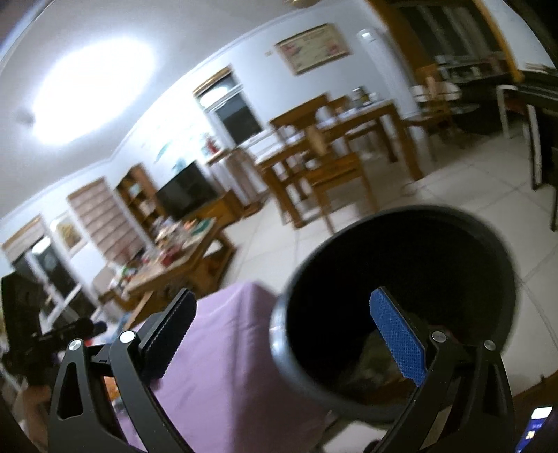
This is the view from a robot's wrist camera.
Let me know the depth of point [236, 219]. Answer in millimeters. 3478 mm
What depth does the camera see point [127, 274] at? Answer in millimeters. 2760 mm
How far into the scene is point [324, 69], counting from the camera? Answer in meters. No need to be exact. 2.63 m
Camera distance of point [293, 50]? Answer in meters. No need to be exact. 2.50 m
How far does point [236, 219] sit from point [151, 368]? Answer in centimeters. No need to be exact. 350 cm
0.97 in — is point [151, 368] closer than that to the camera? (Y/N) N
